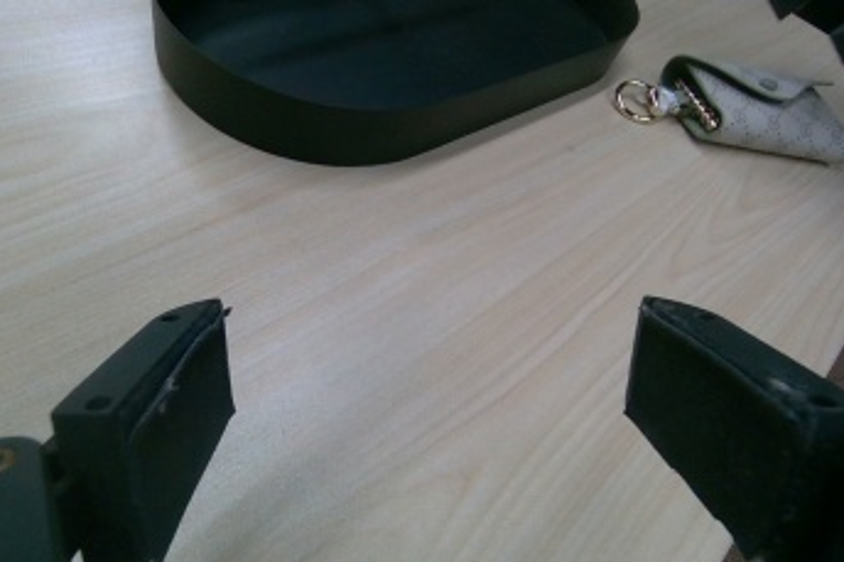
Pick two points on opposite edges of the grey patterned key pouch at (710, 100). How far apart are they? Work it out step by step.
Real size ~ 13.6 cm
Endpoints: (623, 84), (842, 126)
Size in the image = sqrt((842 - 623)**2 + (126 - 84)**2) = 223 px
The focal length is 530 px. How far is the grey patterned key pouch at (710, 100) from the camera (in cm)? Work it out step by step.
Depth = focal length * real size / size in the image = 530 * 13.6 / 223 = 32.3 cm
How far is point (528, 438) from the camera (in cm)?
17.4
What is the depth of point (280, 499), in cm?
14.5
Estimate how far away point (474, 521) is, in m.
0.15
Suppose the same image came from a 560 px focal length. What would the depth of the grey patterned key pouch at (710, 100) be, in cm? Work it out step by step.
Depth = focal length * real size / size in the image = 560 * 13.6 / 223 = 34.2 cm
